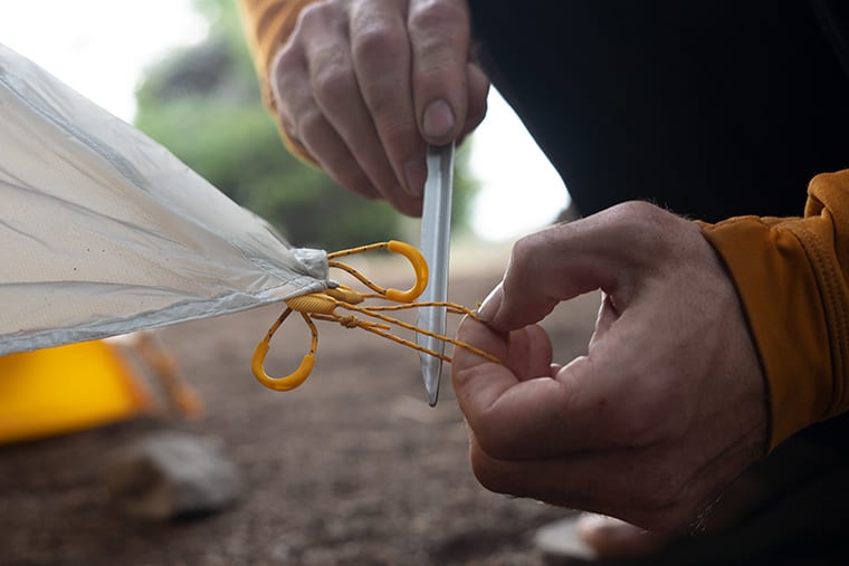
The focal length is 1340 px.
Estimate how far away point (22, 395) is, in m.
1.140
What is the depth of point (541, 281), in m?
0.465
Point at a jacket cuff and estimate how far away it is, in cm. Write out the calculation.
Pixel: (780, 317)
Opposite edges: (751, 217), (809, 424)
Apparent span = sqrt((809 - 751)^2 + (424 - 217)^2) = 215 px
Actual span ≈ 7.4 cm
Distance from the camera = focal length * actual span / apparent span = 1340 * 7.4 / 215 = 46.1 cm
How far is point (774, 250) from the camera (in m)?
0.464
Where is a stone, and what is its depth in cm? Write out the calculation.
Pixel: (172, 478)
Opposite edges: (105, 478), (240, 477)
Apparent span = sqrt((240 - 105)^2 + (478 - 477)^2) = 135 px
Actual span ≈ 9.8 cm
Distance from the camera = focal length * actual span / apparent span = 1340 * 9.8 / 135 = 97.3 cm
